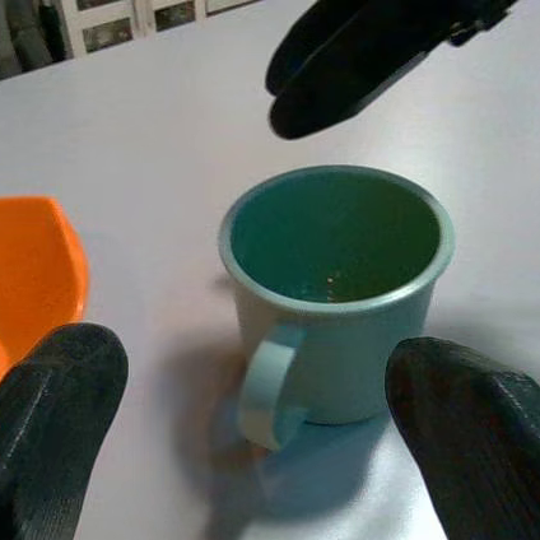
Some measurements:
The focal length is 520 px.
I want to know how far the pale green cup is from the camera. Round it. about 9 inches
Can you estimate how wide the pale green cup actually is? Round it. about 3 inches
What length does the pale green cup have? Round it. about 4 inches
